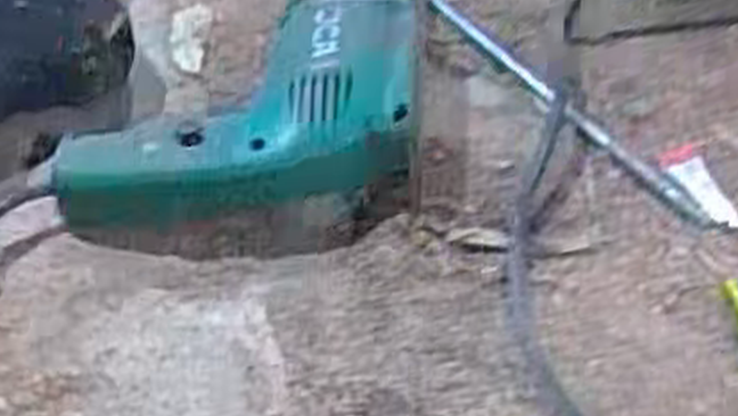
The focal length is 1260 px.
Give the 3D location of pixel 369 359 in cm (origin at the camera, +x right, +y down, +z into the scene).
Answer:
(0.0, 6.9, 57.2)

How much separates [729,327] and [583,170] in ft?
0.404

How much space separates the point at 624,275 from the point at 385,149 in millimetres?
130

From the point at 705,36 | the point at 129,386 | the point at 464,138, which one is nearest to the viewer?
the point at 129,386

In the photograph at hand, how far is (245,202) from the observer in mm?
630

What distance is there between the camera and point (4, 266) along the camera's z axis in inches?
23.93

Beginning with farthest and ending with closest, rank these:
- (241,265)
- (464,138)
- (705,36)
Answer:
(705,36) > (464,138) > (241,265)

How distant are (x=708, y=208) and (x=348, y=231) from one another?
0.181 meters

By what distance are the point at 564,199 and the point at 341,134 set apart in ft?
0.386

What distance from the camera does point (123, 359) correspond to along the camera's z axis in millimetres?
569

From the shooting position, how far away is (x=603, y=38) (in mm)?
764

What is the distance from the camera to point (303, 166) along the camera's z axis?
0.633 m

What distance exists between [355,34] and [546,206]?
0.426 feet

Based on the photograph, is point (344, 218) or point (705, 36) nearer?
point (344, 218)

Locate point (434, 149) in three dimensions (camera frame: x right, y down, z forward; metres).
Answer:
(0.033, -0.030, 0.667)

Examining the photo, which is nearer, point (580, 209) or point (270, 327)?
point (270, 327)

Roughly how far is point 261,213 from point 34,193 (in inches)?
4.71

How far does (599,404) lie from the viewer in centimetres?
55.0

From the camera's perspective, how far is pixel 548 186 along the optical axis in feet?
2.156

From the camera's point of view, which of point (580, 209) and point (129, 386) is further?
point (580, 209)

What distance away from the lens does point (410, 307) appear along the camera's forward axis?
59.8 centimetres

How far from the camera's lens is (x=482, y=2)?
0.780 meters

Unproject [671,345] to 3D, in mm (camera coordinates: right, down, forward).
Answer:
(133, 62, 578)
